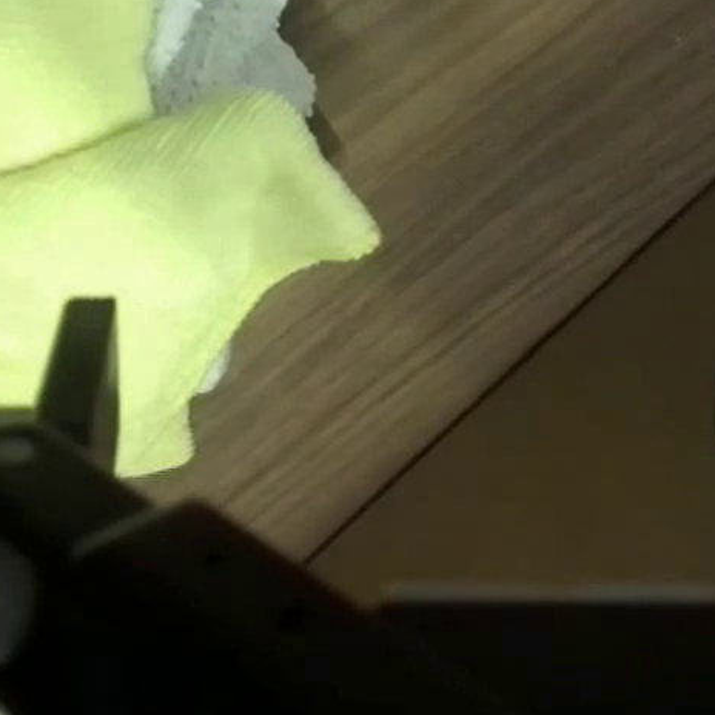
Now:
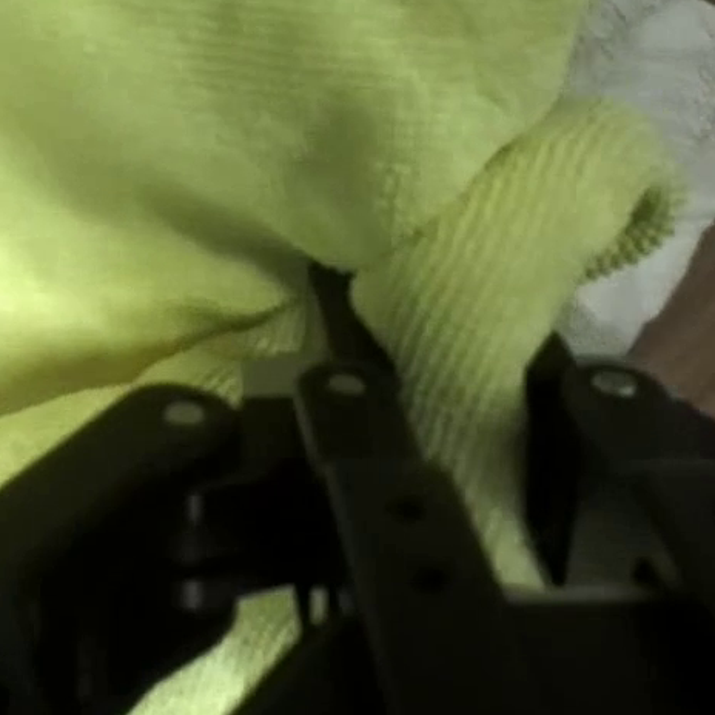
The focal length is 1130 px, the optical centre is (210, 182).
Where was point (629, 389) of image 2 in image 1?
on the gripper
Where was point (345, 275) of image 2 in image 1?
moved
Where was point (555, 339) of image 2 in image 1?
on the gripper
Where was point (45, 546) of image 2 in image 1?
on the gripper
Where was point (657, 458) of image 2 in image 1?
on the gripper
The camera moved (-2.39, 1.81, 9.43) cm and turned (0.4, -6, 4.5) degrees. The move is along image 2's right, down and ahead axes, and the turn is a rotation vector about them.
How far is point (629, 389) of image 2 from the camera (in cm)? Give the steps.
Match in image 1: it moves with the camera, so can't triangulate
Estimated depth ≈ 12.7 cm
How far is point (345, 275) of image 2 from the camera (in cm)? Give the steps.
Match in image 1: it moved, so can't triangulate
Estimated depth ≈ 15.6 cm
